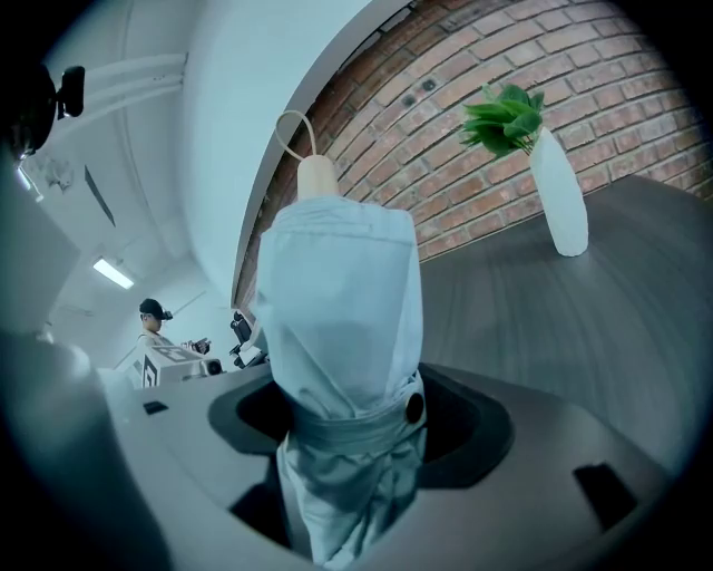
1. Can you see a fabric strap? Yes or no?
Yes.
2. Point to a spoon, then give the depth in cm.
I don't see a spoon.
